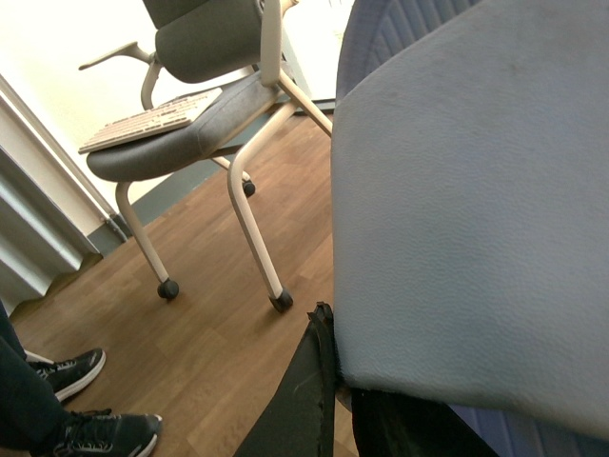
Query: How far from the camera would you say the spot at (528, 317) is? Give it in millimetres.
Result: About 56 millimeters.
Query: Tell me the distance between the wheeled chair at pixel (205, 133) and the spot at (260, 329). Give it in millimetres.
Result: About 464 millimeters.
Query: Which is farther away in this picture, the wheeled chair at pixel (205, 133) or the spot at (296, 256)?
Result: The spot at (296, 256).
